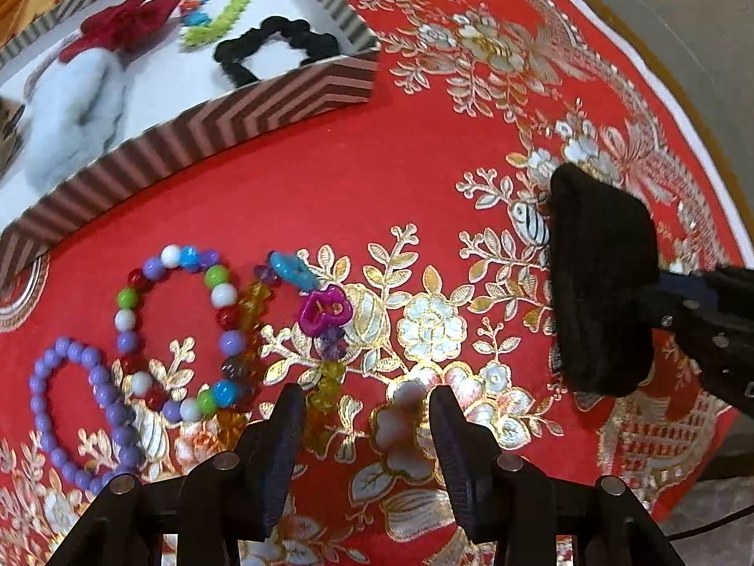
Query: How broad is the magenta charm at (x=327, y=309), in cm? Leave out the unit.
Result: 2.0
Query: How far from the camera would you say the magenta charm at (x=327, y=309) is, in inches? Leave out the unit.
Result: 5.3
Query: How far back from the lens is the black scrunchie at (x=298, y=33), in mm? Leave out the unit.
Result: 152
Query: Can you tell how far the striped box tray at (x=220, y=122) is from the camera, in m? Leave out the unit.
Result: 0.124
